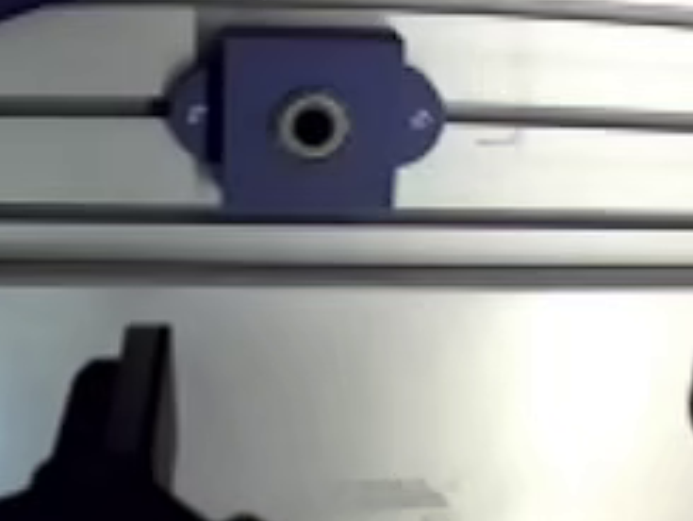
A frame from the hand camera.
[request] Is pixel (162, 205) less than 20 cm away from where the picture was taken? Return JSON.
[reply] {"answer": false}
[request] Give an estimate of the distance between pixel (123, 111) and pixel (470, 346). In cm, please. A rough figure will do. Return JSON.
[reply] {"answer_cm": 20}
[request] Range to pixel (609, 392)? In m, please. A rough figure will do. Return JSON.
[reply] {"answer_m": 0.54}
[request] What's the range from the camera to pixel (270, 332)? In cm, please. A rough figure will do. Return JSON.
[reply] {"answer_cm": 51}
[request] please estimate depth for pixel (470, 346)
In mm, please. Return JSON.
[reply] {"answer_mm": 522}
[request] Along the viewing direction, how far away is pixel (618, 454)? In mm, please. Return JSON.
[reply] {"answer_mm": 559}
